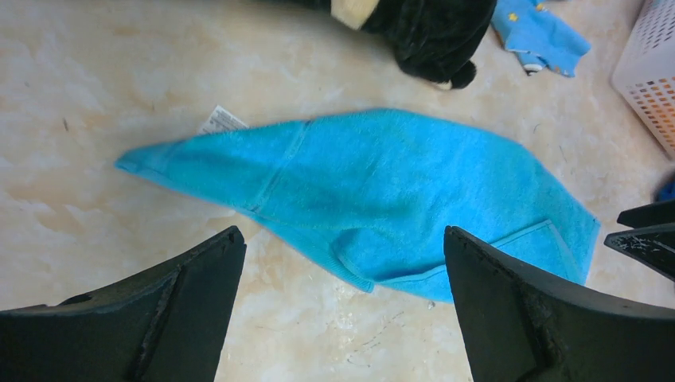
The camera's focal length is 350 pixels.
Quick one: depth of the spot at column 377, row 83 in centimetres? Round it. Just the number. 34
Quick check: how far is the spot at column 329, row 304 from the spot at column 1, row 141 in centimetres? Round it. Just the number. 26
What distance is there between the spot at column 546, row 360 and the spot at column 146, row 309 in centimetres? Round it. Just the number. 9
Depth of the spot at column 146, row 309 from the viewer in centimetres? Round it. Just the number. 8
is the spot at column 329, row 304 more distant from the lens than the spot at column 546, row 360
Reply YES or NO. YES
